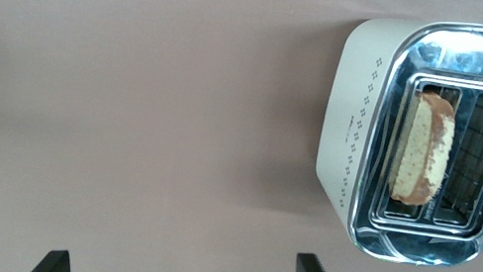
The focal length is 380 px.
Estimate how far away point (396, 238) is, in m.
0.399
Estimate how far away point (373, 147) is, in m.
0.371
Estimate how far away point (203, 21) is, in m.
0.511
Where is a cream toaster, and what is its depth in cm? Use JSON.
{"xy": [358, 130], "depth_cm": 40.0}
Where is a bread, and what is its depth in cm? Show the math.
Position in the image: (422, 146)
Endpoints: (408, 205), (439, 96)
Size in the image = √((439 − 408)² + (205 − 96)²) = 113 px
True size ≈ 10.9 cm
Distance from the camera = focal length × true size / size in the image = 380 × 10.9 / 113 = 36.7 cm
